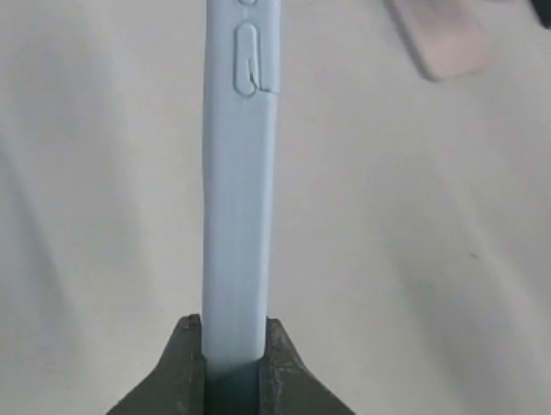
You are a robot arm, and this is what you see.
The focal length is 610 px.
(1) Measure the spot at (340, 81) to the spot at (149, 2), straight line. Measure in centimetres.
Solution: 11.8
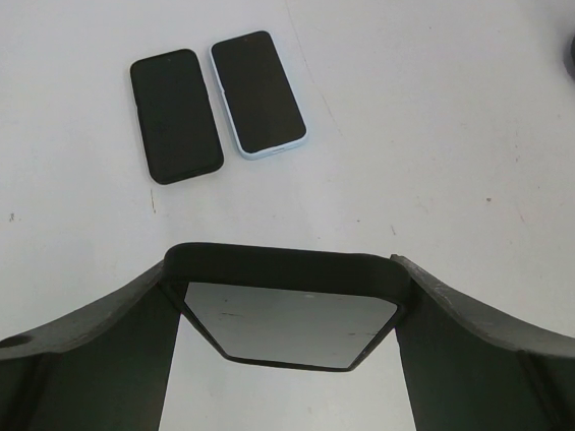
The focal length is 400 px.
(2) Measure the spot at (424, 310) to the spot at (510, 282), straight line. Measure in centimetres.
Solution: 32.4
